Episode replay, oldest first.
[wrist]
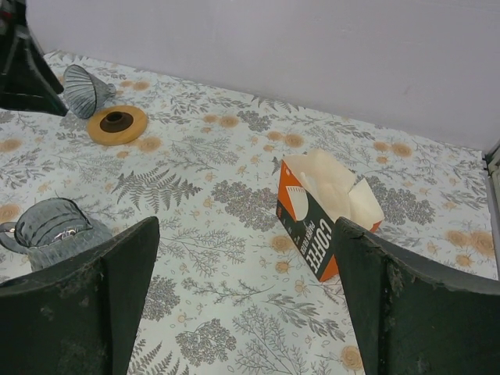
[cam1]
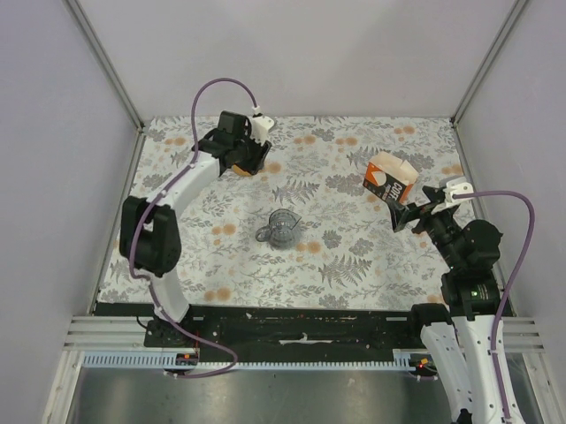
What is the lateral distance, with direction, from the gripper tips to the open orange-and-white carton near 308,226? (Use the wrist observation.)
right: 8.4 cm
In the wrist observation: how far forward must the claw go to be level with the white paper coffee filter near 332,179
approximately 19.7 cm
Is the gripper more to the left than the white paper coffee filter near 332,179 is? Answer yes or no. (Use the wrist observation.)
yes
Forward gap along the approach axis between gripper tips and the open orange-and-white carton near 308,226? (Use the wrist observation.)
approximately 13.7 cm
